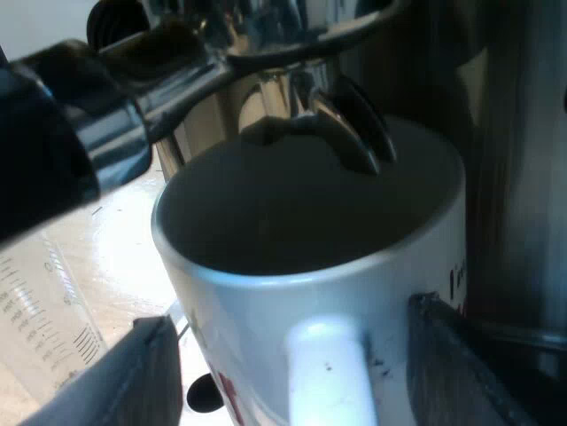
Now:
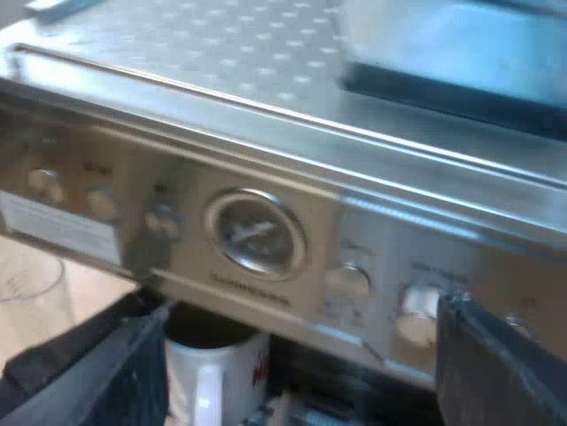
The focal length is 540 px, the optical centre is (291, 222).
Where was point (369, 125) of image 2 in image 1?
out of view
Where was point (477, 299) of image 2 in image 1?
out of view
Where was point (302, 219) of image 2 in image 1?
out of view
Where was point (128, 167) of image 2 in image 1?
out of view
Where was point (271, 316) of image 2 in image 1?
out of view
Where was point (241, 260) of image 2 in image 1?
out of view
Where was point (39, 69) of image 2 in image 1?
out of view
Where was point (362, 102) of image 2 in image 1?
out of view
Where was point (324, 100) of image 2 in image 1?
out of view
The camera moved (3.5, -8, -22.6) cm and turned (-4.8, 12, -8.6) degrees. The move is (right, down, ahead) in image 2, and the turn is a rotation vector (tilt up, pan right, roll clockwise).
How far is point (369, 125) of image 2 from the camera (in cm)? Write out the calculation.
Match in image 1: out of view, so can't triangulate
Depth by eye ~ 22.6 cm
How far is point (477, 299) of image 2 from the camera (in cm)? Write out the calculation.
Match in image 1: out of view, so can't triangulate
Depth by eye ~ 20.5 cm
